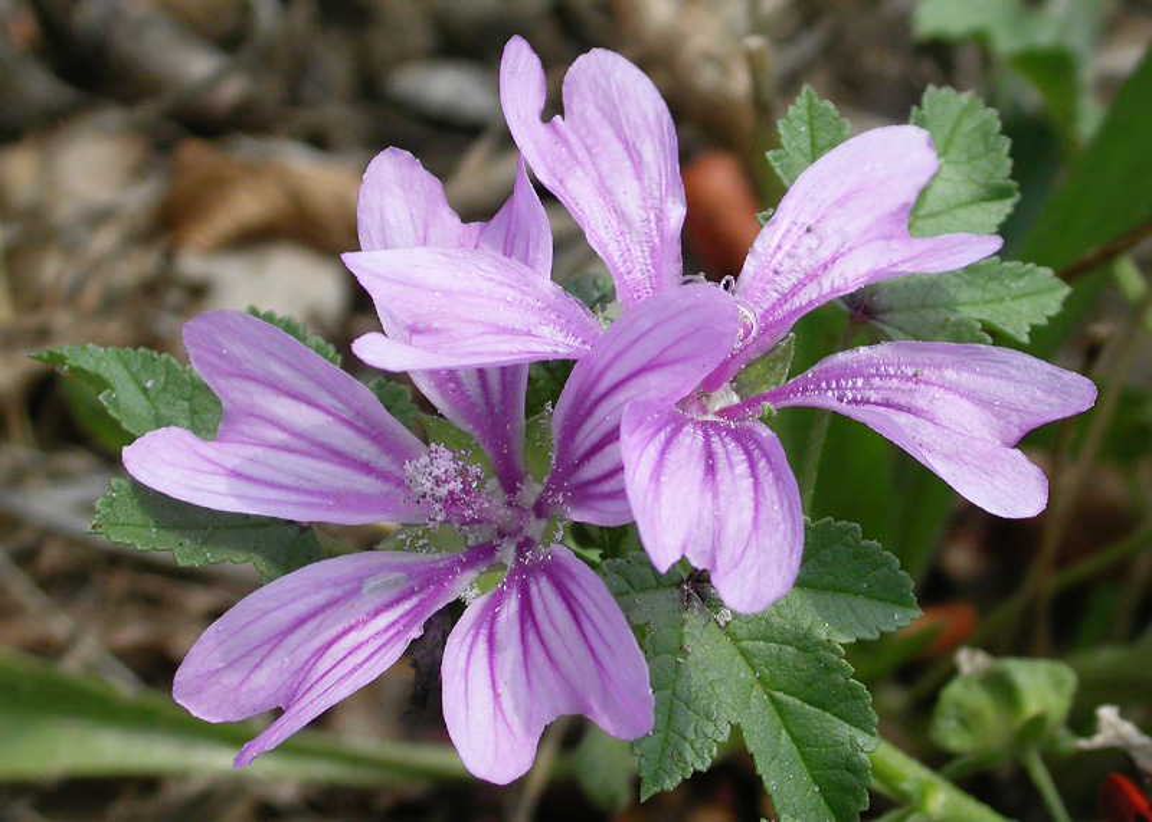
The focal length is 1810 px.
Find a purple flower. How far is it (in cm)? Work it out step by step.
Position in the image: (784, 279)
Edge pixels: (352, 256), (1043, 475)
Size in the image = sqrt((1043 - 352)^2 + (475 - 256)^2) = 725 px
True size ≈ 4.4 cm
Depth = focal length * true size / size in the image = 1810 * 4.4 / 725 = 11.0 cm
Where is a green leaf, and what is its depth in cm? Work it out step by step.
Position in the image: (670, 677)
Edge pixels: (641, 556), (687, 778)
Size in the image = sqrt((687 - 641)^2 + (778 - 556)^2) = 227 px
True size ≈ 1.4 cm
Depth = focal length * true size / size in the image = 1810 * 1.4 / 227 = 11.2 cm
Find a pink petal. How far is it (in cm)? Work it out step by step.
Position in the image: (439, 226)
Edge pixels: (405, 151), (514, 488)
Size in the image = sqrt((514 - 405)^2 + (488 - 151)^2) = 354 px
True size ≈ 2.3 cm
Depth = focal length * true size / size in the image = 1810 * 2.3 / 354 = 11.8 cm
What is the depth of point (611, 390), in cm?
10.7
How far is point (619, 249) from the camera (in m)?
0.12
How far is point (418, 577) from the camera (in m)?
0.12
